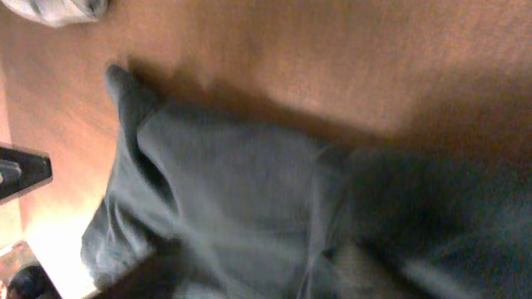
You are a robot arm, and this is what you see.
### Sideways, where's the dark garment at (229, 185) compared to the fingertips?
2.1 cm to the left

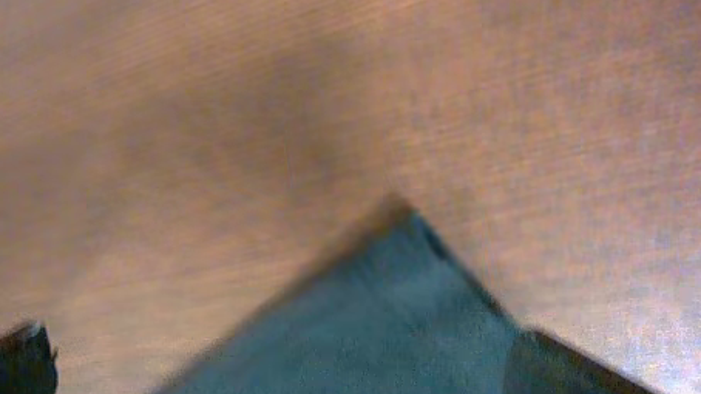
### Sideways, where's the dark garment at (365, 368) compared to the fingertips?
2.9 cm to the right

